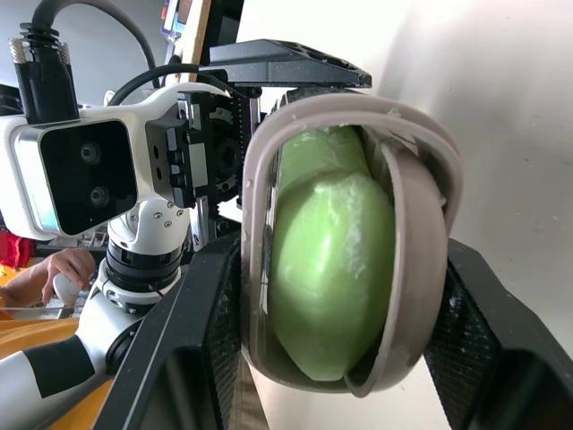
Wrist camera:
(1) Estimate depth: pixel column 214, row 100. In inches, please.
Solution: 5.9
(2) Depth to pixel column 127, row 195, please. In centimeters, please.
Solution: 14.6
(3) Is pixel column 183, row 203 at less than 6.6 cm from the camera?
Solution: no
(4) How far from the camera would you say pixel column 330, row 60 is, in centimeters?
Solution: 10.3
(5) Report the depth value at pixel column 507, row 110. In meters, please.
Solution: 0.144
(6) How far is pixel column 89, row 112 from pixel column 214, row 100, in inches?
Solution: 1.9
